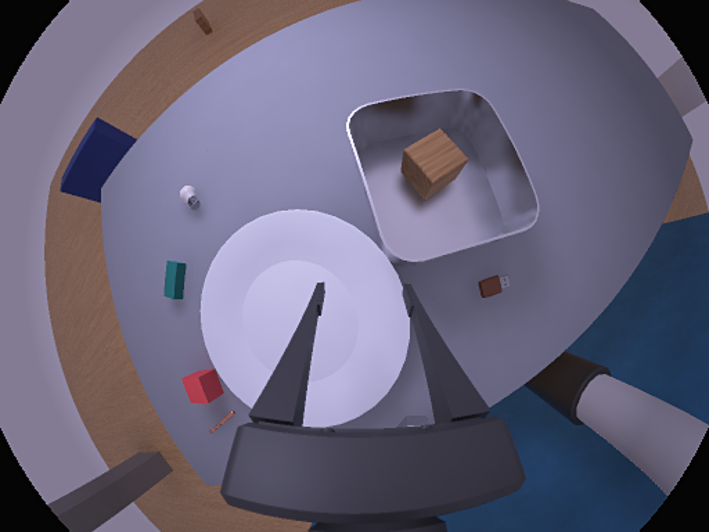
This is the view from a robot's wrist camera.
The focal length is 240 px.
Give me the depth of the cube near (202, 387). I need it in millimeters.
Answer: 223 millimeters.
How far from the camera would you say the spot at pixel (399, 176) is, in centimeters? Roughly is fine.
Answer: 24 centimeters from the camera.
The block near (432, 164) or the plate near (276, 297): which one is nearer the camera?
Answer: The block is closer to the camera.
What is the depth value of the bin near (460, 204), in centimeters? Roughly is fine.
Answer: About 23 centimeters.
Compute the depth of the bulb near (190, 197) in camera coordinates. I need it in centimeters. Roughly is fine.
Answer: It's roughly 26 centimeters from the lens.
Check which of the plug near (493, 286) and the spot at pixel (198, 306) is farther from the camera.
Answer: The spot at pixel (198, 306) is more distant.
